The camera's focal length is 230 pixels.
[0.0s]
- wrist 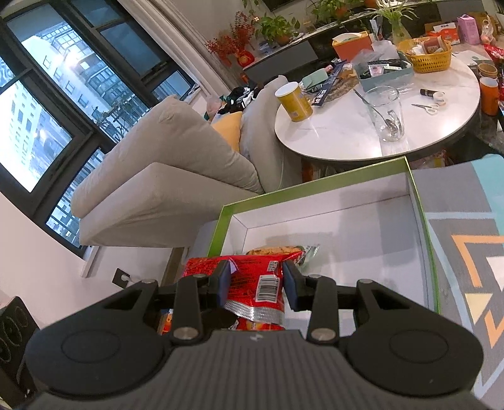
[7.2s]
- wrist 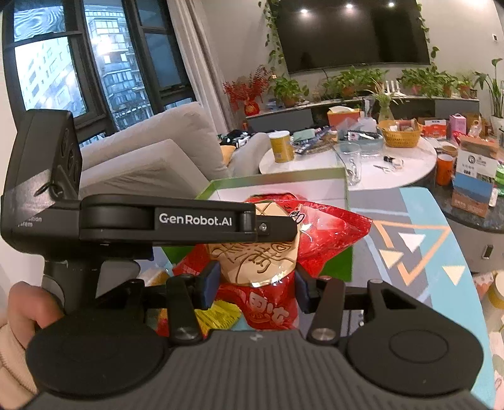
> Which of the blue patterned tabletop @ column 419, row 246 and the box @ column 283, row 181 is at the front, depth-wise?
the blue patterned tabletop
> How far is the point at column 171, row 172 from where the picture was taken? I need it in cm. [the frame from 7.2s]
around 53.4 centimeters
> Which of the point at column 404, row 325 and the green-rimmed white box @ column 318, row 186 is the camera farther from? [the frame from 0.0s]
the green-rimmed white box @ column 318, row 186
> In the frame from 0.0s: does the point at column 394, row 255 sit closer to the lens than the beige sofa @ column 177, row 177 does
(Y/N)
Y
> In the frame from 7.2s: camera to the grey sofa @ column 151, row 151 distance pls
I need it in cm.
around 52.6 centimeters
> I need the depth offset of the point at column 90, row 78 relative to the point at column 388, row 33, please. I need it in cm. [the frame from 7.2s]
around -51.2 centimeters
